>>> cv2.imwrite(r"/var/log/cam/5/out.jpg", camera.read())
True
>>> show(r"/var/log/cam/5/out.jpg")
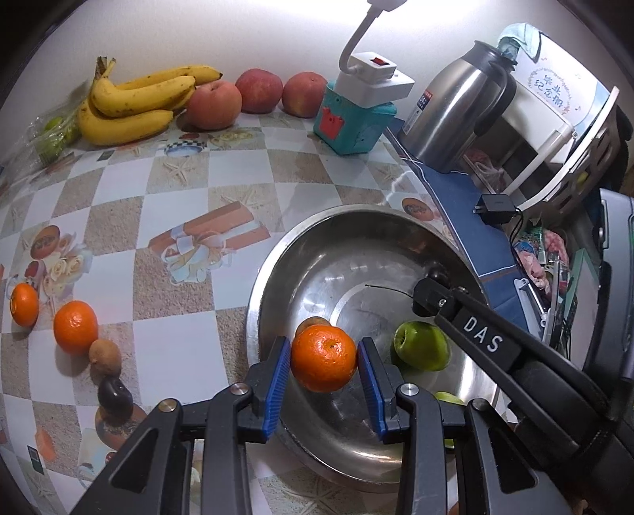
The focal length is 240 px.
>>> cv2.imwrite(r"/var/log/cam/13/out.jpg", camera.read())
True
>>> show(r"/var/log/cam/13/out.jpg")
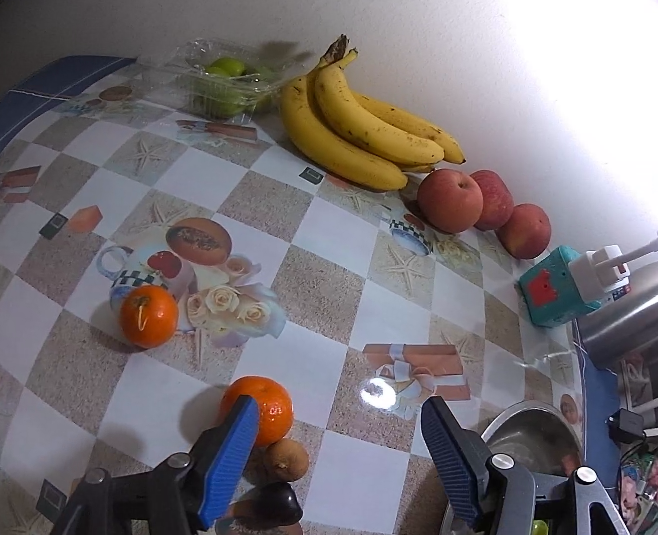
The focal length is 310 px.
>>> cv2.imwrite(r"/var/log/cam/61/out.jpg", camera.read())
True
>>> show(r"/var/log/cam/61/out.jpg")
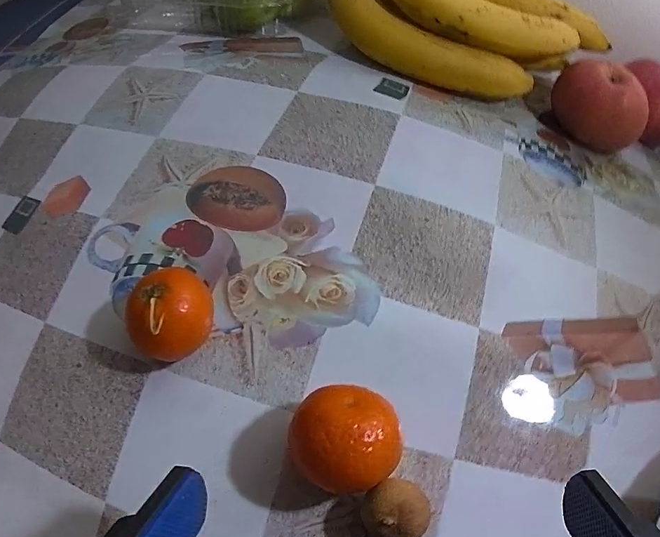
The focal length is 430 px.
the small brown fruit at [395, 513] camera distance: 12.6 centimetres
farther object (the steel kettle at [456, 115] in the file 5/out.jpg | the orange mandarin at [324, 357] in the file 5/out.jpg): the steel kettle
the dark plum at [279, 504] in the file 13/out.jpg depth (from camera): 12.4 centimetres
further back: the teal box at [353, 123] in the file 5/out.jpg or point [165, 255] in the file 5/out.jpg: the teal box at [353, 123] in the file 5/out.jpg
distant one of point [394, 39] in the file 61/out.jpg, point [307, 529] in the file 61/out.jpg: point [394, 39] in the file 61/out.jpg
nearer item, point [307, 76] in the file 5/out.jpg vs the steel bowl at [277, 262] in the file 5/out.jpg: the steel bowl at [277, 262] in the file 5/out.jpg
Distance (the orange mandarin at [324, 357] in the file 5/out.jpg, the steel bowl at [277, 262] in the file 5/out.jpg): 7.4 centimetres
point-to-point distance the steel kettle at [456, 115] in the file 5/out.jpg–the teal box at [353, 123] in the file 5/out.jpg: 20.4 centimetres
